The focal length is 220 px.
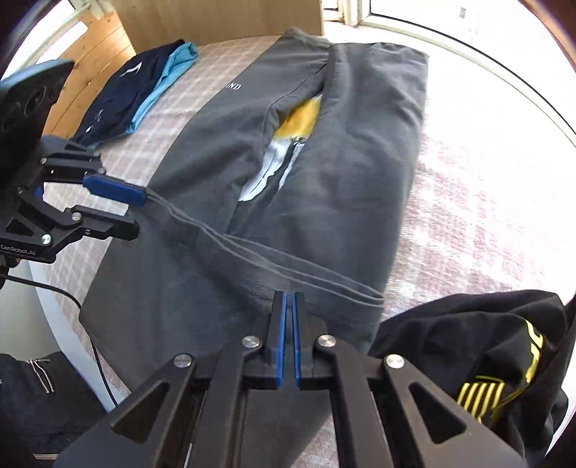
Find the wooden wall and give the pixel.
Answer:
(215,21)

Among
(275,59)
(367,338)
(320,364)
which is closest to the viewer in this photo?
(320,364)

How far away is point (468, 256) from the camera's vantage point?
13.7cm

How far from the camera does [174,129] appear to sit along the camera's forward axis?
0.758ft

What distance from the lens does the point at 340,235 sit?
0.148 m

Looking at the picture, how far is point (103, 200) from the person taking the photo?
225mm

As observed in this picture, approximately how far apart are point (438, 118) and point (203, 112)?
10.52 inches

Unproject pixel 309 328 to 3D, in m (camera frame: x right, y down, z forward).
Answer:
(0.008, 0.036, 0.086)

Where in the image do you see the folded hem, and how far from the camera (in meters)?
(251, 259), 0.147 meters

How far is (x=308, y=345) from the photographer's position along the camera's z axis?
0.075 metres

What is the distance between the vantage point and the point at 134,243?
0.181 meters

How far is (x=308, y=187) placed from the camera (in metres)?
0.162

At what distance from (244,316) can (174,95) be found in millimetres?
342

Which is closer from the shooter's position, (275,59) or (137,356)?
(137,356)

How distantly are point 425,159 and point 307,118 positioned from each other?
4.62 inches

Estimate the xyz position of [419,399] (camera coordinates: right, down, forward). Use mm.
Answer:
(40, 49, 46)

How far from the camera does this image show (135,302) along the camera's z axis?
165 millimetres

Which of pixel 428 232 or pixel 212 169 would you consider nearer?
pixel 428 232

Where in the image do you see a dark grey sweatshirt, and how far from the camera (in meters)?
(360,172), 0.158 meters

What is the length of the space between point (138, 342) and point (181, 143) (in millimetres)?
204
